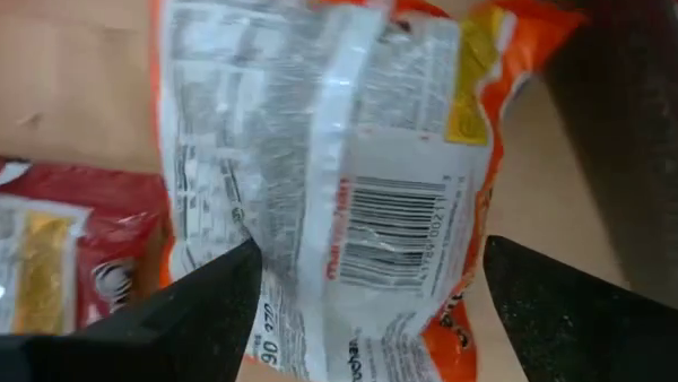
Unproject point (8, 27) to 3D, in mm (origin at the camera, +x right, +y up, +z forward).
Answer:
(-118, 58, 131)

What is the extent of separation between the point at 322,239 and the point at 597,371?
0.061 metres

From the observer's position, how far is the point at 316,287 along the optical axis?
0.096m

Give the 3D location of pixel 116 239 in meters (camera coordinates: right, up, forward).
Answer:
(-0.078, -0.017, 0.127)

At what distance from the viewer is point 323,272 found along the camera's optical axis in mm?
94

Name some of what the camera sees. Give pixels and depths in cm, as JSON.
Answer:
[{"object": "orange packet", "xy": [351, 185], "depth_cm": 8.7}]

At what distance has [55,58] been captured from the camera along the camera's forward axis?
0.132 metres

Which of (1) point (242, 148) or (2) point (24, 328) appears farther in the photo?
(2) point (24, 328)

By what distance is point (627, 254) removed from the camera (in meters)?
0.128

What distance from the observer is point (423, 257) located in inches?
3.67

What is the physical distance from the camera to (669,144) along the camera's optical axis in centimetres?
9.6

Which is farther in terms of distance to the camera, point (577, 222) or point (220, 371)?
point (577, 222)

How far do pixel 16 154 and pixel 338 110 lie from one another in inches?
5.25

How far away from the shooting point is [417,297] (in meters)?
0.097

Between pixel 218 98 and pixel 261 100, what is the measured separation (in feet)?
0.039

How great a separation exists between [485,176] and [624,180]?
61 millimetres

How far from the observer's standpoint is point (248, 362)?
0.144m

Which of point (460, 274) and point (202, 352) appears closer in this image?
point (202, 352)
